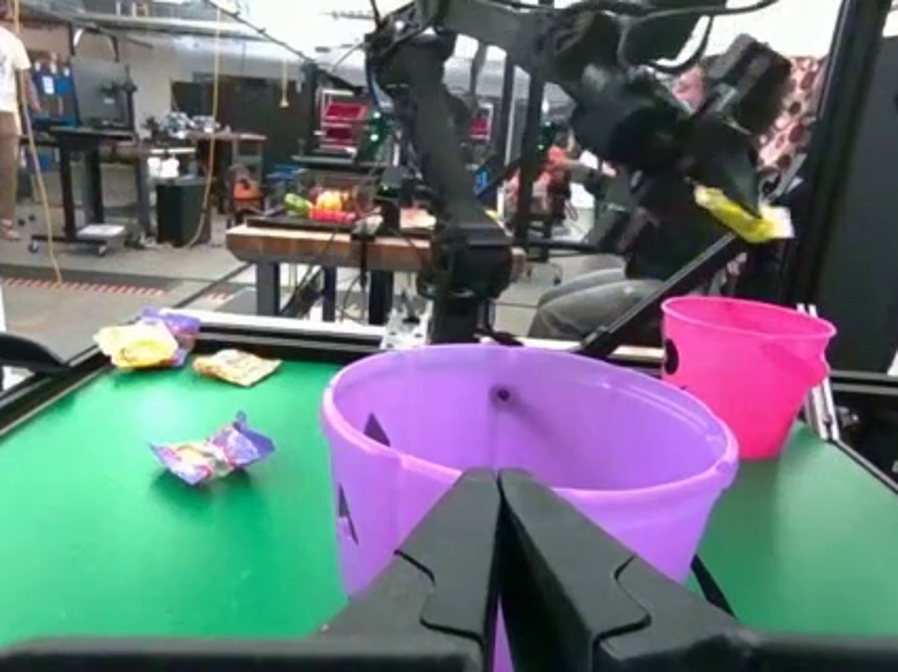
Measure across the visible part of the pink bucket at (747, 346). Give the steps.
True span ≈ 11.5 cm
Opposite edges: (667, 367), (809, 389)
Span in pixels = √((809 − 667)² + (389 − 367)²) = 144 px
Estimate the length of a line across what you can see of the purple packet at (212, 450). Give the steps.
True span ≈ 6.9 cm
Opposite edges: (165, 467), (259, 434)
Span in pixels = √((259 − 165)² + (467 − 434)²) = 100 px
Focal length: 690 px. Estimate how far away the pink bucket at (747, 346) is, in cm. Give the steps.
Depth = focal length × true span ÷ span in pixels = 690 × 11.5 ÷ 144 = 55.1 cm
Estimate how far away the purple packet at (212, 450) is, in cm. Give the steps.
Depth = focal length × true span ÷ span in pixels = 690 × 6.9 ÷ 100 = 47.6 cm
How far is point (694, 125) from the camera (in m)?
0.477
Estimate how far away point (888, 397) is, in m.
0.764
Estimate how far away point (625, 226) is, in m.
0.553
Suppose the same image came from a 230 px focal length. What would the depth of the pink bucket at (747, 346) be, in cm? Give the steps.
Depth = focal length × true span ÷ span in pixels = 230 × 11.5 ÷ 144 = 18.4 cm
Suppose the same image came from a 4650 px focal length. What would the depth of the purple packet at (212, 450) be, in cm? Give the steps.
Depth = focal length × true span ÷ span in pixels = 4650 × 6.9 ÷ 100 = 320.9 cm
